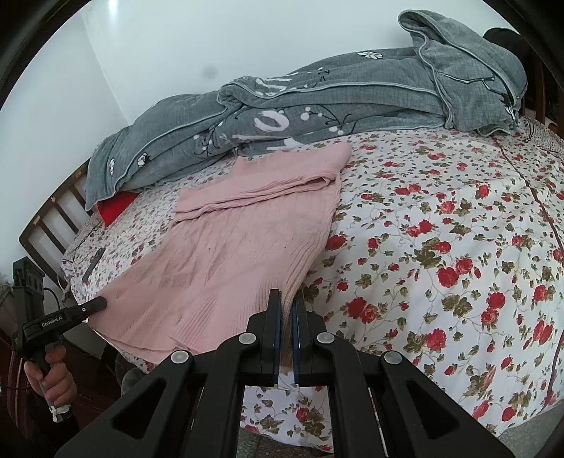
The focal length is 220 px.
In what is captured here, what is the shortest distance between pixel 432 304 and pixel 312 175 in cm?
26.5

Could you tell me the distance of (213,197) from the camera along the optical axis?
16.88 inches

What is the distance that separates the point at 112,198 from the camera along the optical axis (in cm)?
78.6

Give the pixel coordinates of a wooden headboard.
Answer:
(49,204)

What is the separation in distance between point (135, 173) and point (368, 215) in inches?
34.04

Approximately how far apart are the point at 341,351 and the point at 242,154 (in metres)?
0.64

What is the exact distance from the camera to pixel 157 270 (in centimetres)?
31.2

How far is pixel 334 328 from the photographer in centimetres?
18.4

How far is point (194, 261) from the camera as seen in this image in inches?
12.03

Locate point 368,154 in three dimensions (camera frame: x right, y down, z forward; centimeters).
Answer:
(16.8, -17.8, 40.1)

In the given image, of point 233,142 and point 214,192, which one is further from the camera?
point 233,142

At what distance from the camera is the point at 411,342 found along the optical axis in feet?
0.48

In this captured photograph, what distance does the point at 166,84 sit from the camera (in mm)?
757

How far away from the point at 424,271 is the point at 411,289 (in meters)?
0.02

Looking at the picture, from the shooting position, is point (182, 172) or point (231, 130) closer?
point (231, 130)

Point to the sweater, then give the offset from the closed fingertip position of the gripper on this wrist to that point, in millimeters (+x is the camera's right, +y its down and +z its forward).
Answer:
(239, 247), offset (-64, -28, 161)

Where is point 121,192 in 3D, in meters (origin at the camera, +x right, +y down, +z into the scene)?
(-0.802, -0.232, 0.816)

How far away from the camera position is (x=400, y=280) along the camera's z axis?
18.0 centimetres

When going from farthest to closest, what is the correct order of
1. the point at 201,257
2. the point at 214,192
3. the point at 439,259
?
the point at 214,192 > the point at 201,257 > the point at 439,259
